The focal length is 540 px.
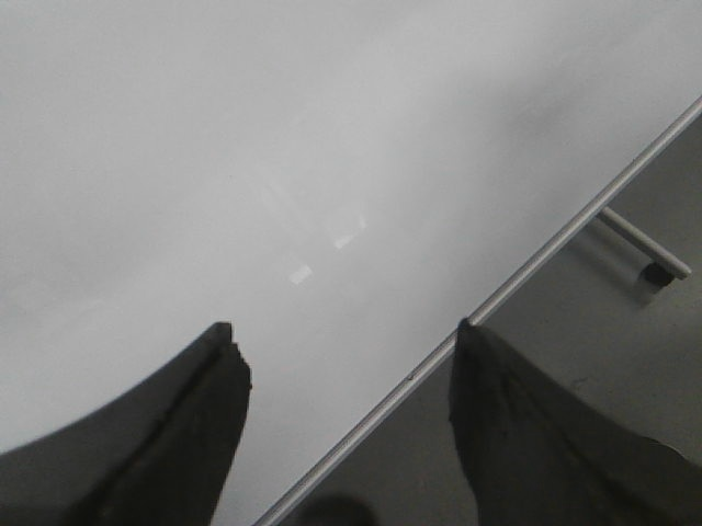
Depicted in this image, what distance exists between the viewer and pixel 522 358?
10.0 centimetres

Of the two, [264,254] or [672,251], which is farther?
[672,251]

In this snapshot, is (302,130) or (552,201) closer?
(302,130)

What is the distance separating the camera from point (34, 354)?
0.931 feet

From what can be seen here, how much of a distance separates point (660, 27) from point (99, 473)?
544mm

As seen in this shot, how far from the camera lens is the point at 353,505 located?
3.481 feet

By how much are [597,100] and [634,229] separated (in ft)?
2.868

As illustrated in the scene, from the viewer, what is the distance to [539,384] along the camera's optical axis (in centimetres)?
9.1

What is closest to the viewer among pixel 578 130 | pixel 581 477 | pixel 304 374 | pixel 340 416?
pixel 581 477

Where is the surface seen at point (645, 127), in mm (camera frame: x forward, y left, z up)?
(508, -275, 104)

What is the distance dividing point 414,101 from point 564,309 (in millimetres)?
979

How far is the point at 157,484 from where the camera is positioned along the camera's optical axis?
7.3 cm

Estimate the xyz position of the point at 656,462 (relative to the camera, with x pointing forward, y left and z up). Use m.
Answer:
(0.070, -0.040, -0.029)

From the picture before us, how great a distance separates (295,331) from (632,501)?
0.316m

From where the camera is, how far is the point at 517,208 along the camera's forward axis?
17.73 inches

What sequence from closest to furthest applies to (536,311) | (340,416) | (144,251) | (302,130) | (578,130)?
1. (144,251)
2. (302,130)
3. (340,416)
4. (578,130)
5. (536,311)

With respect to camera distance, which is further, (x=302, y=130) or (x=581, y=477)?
(x=302, y=130)

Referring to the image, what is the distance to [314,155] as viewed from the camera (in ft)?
1.092

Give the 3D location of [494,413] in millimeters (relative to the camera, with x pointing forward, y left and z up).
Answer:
(95, -25, -31)

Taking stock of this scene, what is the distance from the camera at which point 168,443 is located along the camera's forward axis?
0.076 meters

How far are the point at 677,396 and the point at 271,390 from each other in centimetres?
104.6

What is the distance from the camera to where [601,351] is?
115.6cm

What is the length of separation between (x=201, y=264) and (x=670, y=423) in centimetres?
110.8
